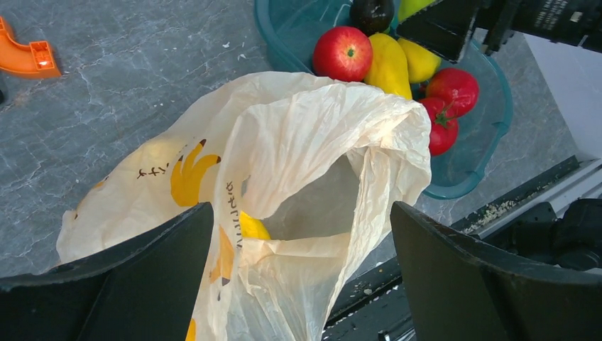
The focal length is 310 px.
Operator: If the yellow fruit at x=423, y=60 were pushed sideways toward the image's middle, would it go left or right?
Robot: Left.
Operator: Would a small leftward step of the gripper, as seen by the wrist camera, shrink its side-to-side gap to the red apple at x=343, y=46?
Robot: No.
